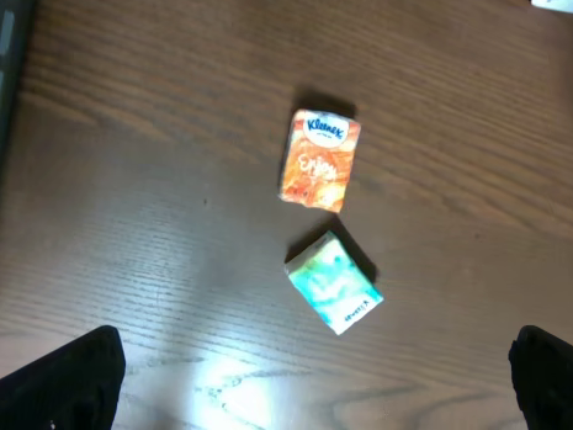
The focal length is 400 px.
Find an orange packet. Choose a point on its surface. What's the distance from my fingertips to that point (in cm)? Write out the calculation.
Where the fingertips would meet: pixel (310, 350), depth ≈ 9.5 cm
Orange packet: pixel (325, 133), depth ≈ 31.1 cm
Forward = object depth - fingertip depth = 31.1 - 9.5 = 21.6 cm
Right of the fingertips ≈ 1.0 cm
Down from the fingertips ≈ -9.2 cm
Straight-line distance = √(forward² + right² + down²) = √(21.6² + 1.0² + (-9.2)²) = 23.5 cm
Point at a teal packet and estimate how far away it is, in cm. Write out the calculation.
Position in the image: (339, 292)
Edges: (306, 249), (360, 319)
Span in the image = √((360 - 306)² + (319 - 249)²) = 88 px
Actual span ≈ 7.6 cm
Distance = focal length · actual span / span in the image = 400 · 7.6 / 88 = 34.5 cm
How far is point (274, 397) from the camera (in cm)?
37.7
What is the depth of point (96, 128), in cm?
30.7
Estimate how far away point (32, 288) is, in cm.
31.8
